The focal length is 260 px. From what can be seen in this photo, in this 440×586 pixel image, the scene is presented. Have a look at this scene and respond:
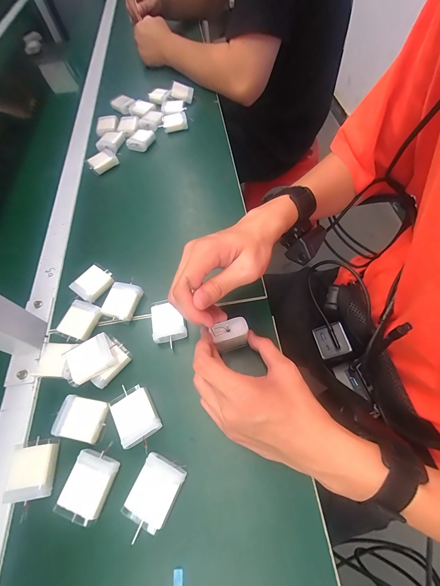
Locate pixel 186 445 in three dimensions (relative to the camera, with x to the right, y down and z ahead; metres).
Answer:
(-0.035, 0.161, 0.274)

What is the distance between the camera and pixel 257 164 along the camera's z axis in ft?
2.662

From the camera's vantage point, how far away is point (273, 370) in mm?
258

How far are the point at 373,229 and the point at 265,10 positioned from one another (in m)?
1.042

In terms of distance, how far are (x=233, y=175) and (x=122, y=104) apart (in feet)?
1.134

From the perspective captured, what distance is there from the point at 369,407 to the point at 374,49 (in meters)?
1.864

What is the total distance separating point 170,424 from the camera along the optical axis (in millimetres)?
286

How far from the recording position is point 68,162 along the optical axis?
0.528 metres

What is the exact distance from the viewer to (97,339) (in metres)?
0.307

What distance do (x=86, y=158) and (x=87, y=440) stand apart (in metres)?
0.495

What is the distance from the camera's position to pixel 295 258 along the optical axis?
1.086 feet

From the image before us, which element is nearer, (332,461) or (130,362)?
(332,461)

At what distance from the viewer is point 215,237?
24.9cm

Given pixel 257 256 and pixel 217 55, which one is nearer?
pixel 257 256

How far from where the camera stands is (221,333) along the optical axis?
0.919ft

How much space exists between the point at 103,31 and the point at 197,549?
1356 mm

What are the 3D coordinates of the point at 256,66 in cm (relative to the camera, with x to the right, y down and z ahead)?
(7.7, -47.5, 54.5)

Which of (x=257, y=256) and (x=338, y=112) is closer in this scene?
(x=257, y=256)

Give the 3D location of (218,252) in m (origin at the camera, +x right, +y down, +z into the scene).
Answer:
(-0.001, -0.038, 0.240)

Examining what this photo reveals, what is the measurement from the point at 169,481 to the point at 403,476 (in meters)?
0.199

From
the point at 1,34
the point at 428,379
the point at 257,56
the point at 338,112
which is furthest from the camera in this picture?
the point at 338,112

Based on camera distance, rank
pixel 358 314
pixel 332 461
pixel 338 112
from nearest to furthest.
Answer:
pixel 332 461 < pixel 358 314 < pixel 338 112

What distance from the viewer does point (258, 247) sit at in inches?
10.25
